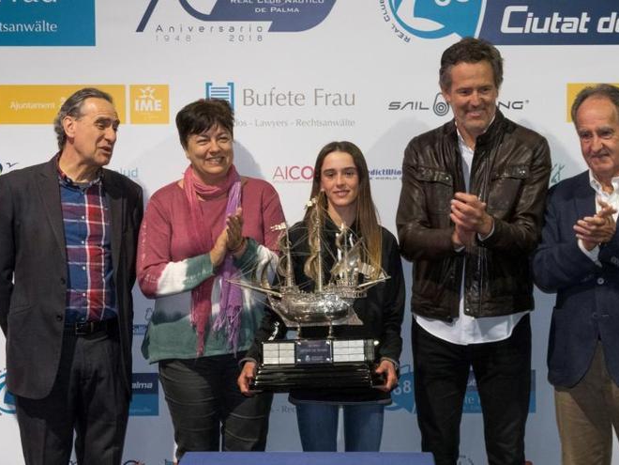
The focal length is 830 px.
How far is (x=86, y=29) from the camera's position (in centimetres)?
434

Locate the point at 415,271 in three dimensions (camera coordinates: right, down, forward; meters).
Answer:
(0.42, 0.15, 3.33)

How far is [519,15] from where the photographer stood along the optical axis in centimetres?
431

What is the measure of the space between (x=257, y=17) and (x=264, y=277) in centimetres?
181

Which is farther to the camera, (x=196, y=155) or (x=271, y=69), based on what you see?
(x=271, y=69)

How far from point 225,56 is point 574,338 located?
2.29 metres

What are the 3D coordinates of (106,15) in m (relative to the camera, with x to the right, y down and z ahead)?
(-1.05, -1.12, 4.33)

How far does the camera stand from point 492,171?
315 centimetres

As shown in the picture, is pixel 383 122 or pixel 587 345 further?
pixel 383 122

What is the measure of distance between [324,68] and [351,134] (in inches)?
14.5

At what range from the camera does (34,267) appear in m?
3.26

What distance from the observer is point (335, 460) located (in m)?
2.27

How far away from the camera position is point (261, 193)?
3418 mm

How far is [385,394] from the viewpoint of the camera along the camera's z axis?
124 inches

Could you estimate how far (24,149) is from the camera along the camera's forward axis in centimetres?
438

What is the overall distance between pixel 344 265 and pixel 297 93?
1663 millimetres

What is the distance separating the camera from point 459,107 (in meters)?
3.18

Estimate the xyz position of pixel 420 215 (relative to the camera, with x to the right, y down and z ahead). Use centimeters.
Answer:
(43, -6, 319)

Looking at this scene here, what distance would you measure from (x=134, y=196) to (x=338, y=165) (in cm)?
90

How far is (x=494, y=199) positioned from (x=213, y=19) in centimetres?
195

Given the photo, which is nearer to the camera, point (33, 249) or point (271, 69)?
point (33, 249)
